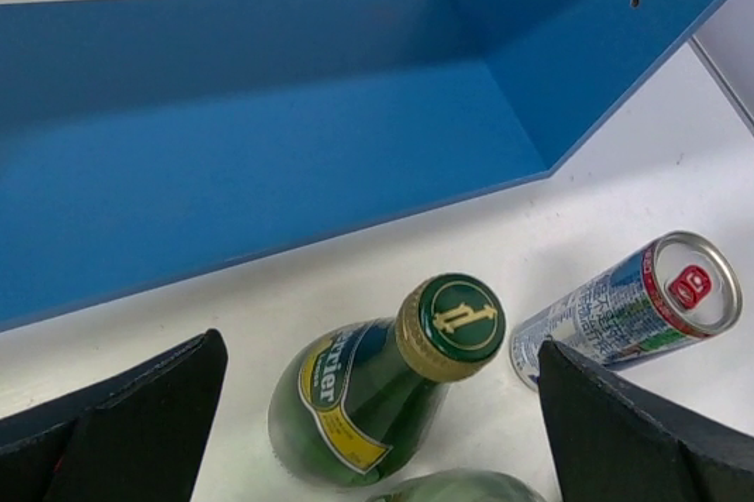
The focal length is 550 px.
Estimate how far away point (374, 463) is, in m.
0.203
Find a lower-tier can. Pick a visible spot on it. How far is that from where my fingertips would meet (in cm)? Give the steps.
Where the fingertips would meet: at (379, 350), depth ≈ 14.9 cm
Lower-tier can: at (667, 298), depth ≈ 24.6 cm
Forward = object depth - fingertip depth = 24.6 - 14.9 = 9.7 cm
Right of the fingertips ≈ 12.5 cm
Down from the fingertips ≈ -1.1 cm
Distance = √(forward² + right² + down²) = √(9.7² + 12.5² + (-1.1)²) = 15.9 cm
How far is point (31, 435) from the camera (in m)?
0.080
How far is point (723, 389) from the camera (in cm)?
41.3
